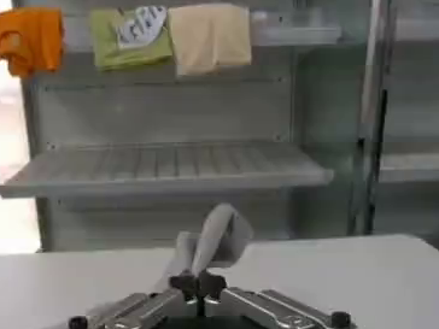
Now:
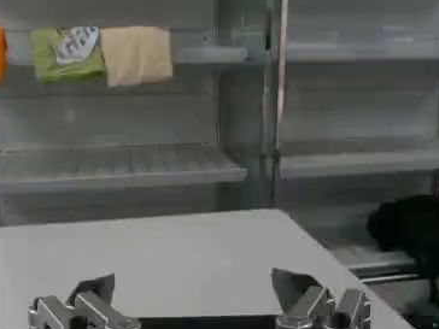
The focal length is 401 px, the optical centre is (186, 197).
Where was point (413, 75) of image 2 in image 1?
out of view
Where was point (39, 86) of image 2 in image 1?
[98, 75]
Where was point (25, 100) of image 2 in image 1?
[81, 92]
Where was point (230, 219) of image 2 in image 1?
[355, 251]
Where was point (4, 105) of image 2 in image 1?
[59, 98]
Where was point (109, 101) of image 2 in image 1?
[171, 92]
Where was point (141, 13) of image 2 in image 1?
out of view
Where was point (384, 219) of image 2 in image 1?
out of view
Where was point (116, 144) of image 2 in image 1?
[178, 139]
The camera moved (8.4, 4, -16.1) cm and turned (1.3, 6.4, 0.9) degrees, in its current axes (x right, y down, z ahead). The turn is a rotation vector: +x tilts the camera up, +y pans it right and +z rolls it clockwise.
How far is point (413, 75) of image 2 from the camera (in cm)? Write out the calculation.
In image 1: out of view, so can't triangulate
Estimated depth ~ 165.8 cm
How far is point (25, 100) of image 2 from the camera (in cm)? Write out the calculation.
In image 1: (81, 92)
Lens distortion: small
Corrected for the turn = (81, 92) rotated by (-1.3, -6.4, -0.9) degrees = (31, 100)
Disparity in x = 31 - 25 = 6 px, too small to triangulate
Estimated depth ~ 147.7 cm
